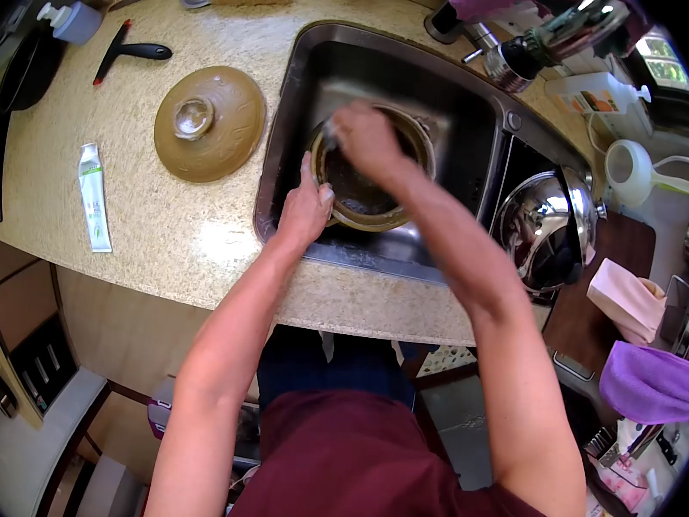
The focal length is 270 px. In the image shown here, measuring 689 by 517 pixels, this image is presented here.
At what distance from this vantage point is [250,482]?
0.17 m

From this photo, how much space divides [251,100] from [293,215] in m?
0.17

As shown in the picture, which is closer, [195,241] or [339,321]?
[195,241]

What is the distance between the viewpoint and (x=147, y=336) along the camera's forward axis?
1.38 meters

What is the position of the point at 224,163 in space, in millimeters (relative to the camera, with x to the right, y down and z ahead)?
(-156, -127, 310)

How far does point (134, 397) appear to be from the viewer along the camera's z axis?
4.757ft

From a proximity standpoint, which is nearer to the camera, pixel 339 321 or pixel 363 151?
pixel 363 151

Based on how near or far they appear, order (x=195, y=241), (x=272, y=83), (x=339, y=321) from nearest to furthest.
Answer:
1. (x=272, y=83)
2. (x=195, y=241)
3. (x=339, y=321)

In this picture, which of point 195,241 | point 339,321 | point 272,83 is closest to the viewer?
point 272,83

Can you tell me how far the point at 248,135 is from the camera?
1.000 ft

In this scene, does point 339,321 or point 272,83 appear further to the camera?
point 339,321

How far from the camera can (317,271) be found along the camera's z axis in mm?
398

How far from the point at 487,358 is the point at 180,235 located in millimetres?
432

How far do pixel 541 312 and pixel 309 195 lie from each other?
584mm

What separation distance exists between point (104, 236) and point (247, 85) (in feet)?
1.14

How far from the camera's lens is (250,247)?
375 mm

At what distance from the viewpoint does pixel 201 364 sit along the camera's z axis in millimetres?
226

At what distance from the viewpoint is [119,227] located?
32.9 centimetres

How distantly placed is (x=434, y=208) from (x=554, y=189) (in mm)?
325

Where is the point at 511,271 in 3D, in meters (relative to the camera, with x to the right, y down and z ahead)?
(0.183, 0.013, 0.250)

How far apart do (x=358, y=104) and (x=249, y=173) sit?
0.18 metres

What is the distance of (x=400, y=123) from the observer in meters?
0.39

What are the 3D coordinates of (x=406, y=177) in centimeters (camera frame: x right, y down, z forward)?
(7.8, -10.0, 31.6)
